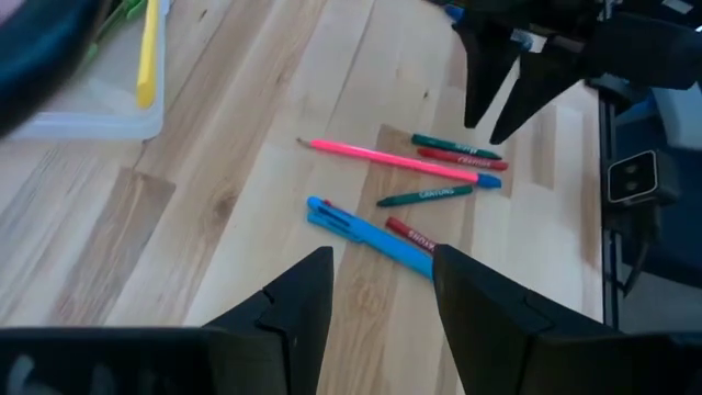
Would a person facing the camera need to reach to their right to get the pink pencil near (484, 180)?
no
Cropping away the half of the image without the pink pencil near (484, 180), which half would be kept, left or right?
right
